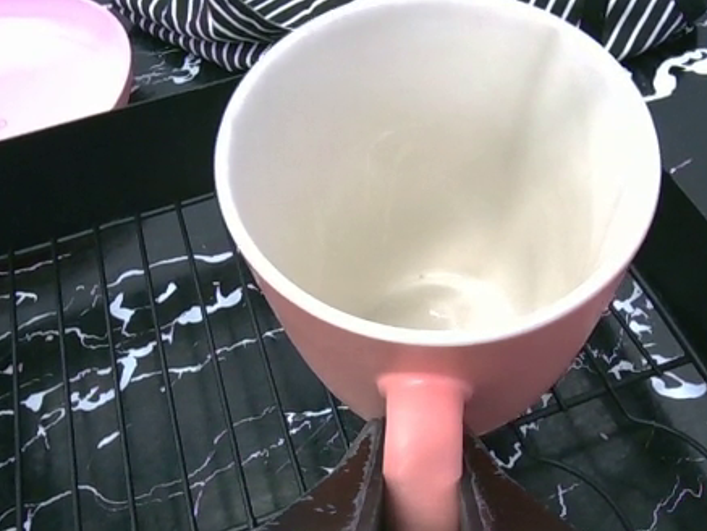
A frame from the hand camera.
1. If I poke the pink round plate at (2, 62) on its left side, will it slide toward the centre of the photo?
Yes.
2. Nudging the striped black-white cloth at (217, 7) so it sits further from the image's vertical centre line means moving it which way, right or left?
Left.
